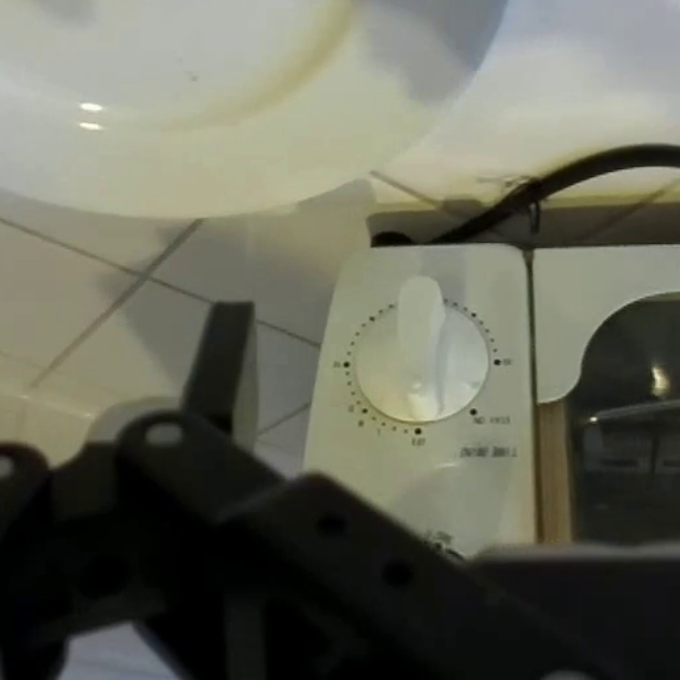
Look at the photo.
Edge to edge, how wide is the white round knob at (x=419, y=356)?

Roughly 3.7 centimetres

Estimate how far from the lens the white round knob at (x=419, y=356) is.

Roughly 27.2 centimetres

